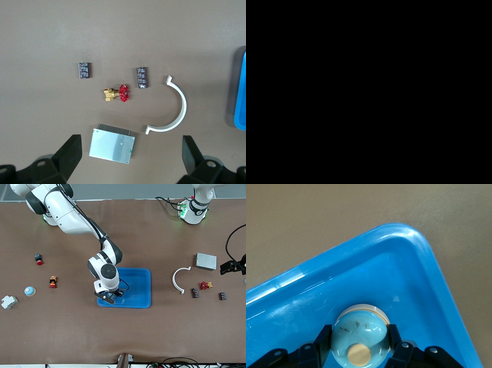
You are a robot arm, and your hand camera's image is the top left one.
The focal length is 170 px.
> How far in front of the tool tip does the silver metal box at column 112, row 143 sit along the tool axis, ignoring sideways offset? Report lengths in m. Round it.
0.35
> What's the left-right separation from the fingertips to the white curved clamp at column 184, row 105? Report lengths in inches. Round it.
5 to the right
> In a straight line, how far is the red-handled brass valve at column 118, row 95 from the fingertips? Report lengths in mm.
351
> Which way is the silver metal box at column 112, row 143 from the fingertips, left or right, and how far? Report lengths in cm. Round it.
9 to the left
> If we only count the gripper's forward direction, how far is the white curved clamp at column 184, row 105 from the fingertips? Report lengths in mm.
355
